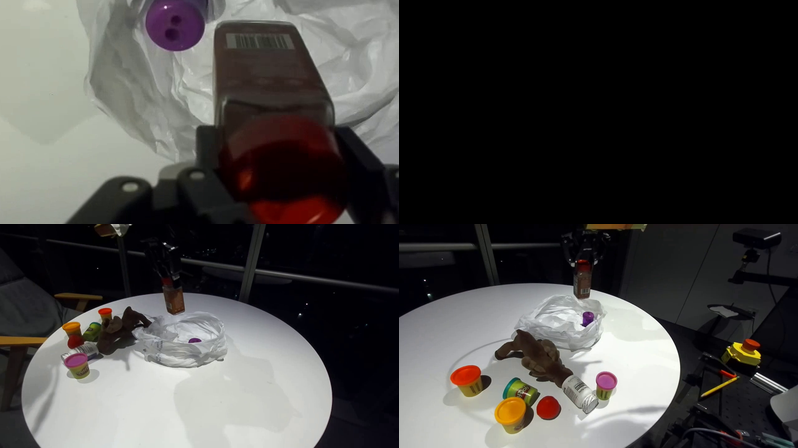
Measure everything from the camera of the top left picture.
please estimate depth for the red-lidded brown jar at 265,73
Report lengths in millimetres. ~174 millimetres
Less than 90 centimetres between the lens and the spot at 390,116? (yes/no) Yes
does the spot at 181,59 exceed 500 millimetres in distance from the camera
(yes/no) No
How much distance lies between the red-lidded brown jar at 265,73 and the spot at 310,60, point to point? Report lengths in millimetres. ~23 millimetres
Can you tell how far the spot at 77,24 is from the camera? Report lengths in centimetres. ~40.5 centimetres
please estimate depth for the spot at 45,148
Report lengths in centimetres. ~52.2 centimetres
